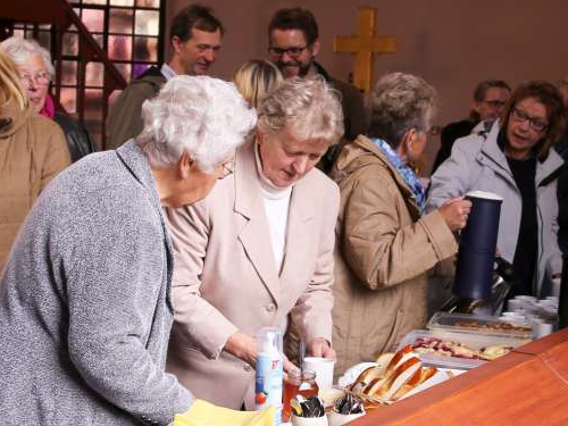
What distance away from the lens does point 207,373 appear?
272cm

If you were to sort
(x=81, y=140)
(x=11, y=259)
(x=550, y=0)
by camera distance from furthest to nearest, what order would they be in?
(x=550, y=0), (x=81, y=140), (x=11, y=259)

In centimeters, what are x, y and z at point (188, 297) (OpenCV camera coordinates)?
(-23, 20, 260)

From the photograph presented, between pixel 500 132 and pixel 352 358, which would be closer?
pixel 352 358

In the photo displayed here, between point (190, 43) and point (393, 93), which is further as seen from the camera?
point (190, 43)

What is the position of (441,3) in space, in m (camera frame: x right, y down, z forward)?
(1.26, -1.67, 8.55)

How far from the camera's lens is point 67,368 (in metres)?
2.00

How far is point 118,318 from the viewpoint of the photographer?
1904 millimetres

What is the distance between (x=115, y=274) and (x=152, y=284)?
86 mm

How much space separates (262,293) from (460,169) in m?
1.48

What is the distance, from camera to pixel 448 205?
324cm

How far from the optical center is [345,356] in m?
3.23

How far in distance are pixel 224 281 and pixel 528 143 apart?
5.48ft

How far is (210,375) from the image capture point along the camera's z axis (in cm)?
272

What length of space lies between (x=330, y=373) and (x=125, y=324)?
2.22 ft

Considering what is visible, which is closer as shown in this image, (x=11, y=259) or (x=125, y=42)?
(x=11, y=259)

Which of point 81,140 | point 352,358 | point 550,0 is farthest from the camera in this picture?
point 550,0

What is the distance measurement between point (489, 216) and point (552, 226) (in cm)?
87

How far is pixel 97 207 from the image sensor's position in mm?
1924

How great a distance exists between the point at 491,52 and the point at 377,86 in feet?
17.0

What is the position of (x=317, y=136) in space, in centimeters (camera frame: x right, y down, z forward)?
(8, -19, 263)

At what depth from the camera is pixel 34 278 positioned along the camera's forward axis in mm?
1955

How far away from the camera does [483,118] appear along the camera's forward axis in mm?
6136
